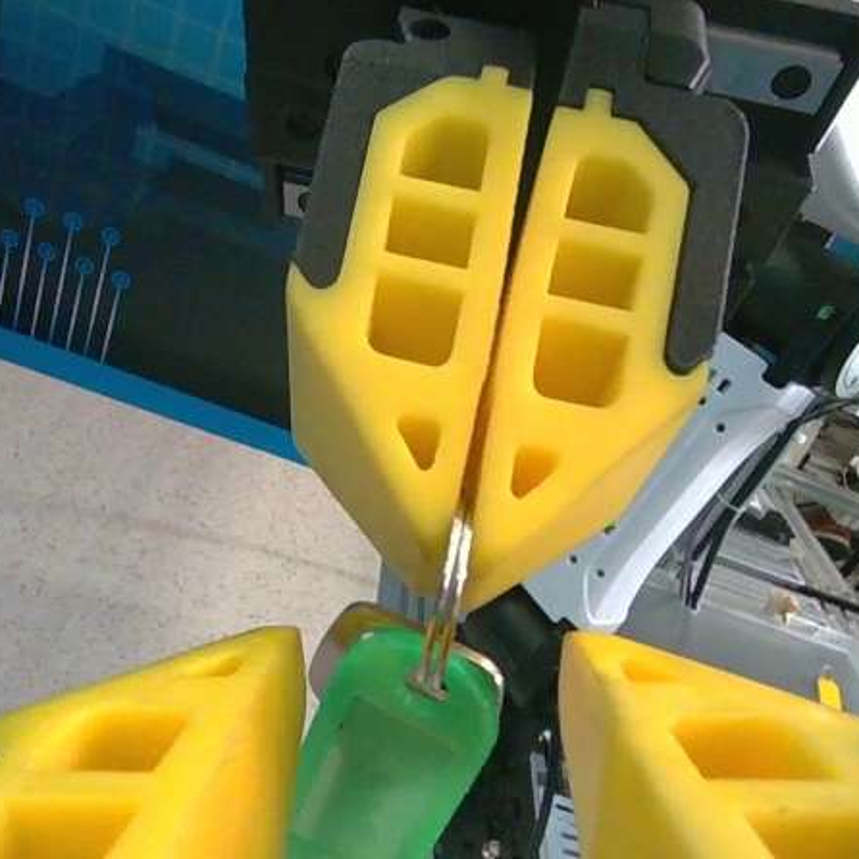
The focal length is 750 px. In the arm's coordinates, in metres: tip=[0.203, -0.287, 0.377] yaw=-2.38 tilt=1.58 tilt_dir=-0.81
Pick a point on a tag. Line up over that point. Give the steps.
Tag: pixel (391, 757)
Spot straight below the gripper: (429, 671)
Offset right in the picture: about -0.002 m
Offset up in the picture: about -0.009 m
Picture right, in the arm's axes = (cos(yaw), sin(yaw)) = (cos(-2.38), sin(-2.38)) = (-0.724, -0.690)
Picture up, in the arm's axes = (-sin(yaw), cos(yaw)) = (0.690, -0.724)
Move = offset right * picture right + offset up * picture up = -0.002 * (-0.724, -0.690) + (-0.009) * (0.690, -0.724) = (-0.005, 0.008) m
New position = tip + move = (0.203, -0.287) + (-0.005, 0.008) = (0.198, -0.279) m
Distance to move = sqrt((-0.005)^2 + 0.008^2) = 0.009 m
Lined up to begin with (within 0.02 m)? 0.009 < 0.02, so yes
